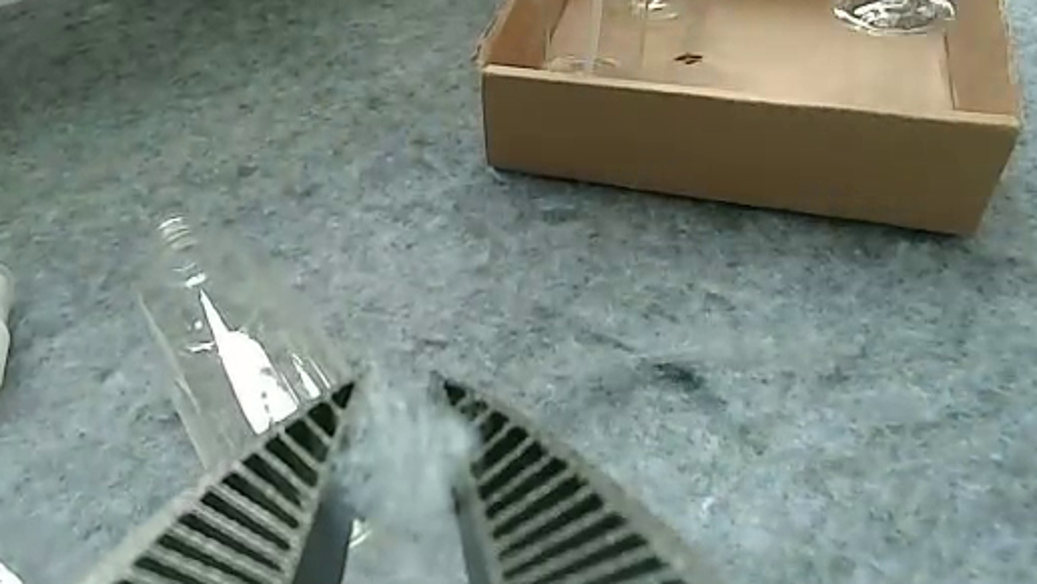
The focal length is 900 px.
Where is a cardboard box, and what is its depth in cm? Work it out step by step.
Position in the image: (799, 111)
Opposite edges: (505, 4), (1014, 73)
Size in pixels = √((1014 − 505)² + (73 − 4)²) = 514 px
Real size ≈ 15.6 cm
Distance from the camera = focal length × real size ÷ size in pixels = 900 × 15.6 ÷ 514 = 27.3 cm
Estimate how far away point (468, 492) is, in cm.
10.9
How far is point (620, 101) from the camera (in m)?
0.276
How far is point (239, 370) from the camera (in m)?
0.260
